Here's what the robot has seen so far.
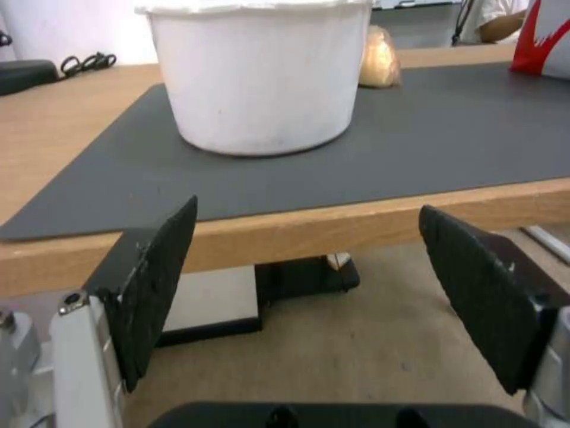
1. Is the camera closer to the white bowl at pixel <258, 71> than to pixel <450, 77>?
yes
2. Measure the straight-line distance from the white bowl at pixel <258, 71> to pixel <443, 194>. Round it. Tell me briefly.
Around 0.16 m, point to point.
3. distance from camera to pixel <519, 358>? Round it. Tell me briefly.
It's roughly 0.08 m from the lens.
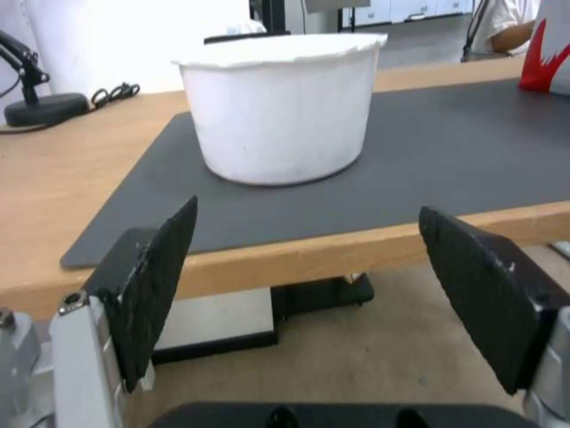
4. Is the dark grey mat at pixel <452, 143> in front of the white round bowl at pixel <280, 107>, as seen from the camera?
no
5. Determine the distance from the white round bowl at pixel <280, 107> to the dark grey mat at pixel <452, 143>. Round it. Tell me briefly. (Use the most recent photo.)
I get 0.23 m.
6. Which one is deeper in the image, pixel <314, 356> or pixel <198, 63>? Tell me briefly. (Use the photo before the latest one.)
My answer is pixel <314, 356>.
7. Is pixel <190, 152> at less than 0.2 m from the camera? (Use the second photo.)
no
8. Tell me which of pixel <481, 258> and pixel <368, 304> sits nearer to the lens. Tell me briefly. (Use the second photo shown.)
I'd say pixel <481, 258>.
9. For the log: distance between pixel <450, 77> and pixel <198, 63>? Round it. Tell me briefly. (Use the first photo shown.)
I'd say 0.46 m.
